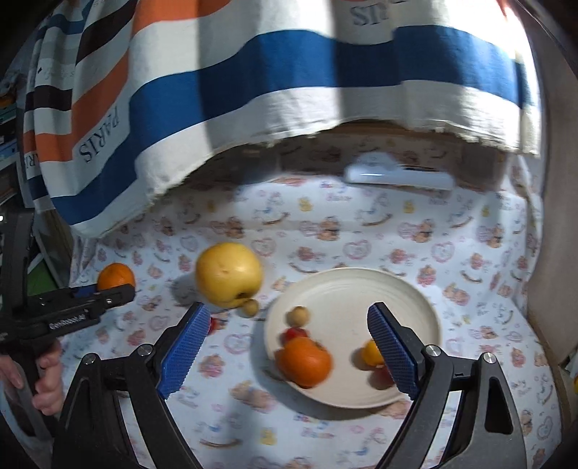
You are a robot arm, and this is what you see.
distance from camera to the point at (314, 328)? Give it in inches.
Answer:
9.6 inches.
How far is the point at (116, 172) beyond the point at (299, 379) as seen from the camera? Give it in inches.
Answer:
3.2 inches.
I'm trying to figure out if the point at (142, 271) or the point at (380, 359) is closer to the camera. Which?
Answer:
The point at (380, 359).
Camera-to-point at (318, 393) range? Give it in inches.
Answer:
6.6 inches.
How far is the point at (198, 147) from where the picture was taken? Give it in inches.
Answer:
8.1 inches.
